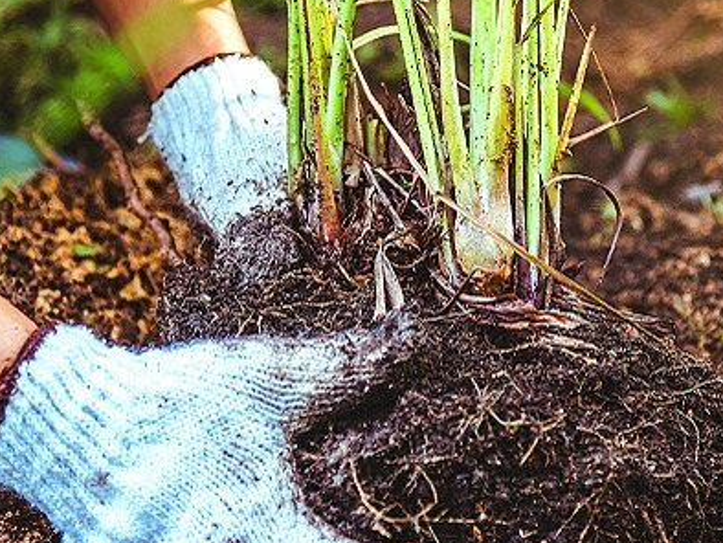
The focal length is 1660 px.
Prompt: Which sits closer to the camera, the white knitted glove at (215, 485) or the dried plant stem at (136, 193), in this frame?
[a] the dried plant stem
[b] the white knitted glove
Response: b

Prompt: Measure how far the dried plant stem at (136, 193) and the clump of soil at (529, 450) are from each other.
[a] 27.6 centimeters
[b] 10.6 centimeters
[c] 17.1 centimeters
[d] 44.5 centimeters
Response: a

